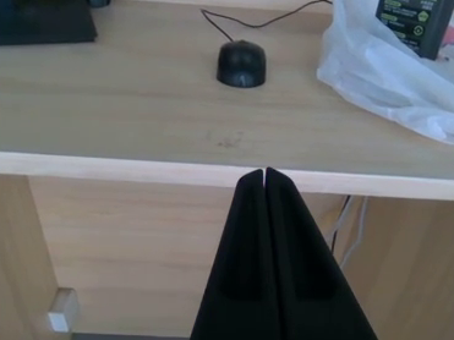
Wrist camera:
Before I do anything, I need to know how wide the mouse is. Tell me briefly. 4.9 centimeters, roughly.
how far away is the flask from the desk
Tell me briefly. Straight line: 36.5 centimeters.
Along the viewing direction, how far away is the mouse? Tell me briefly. Close to 40.5 centimeters.
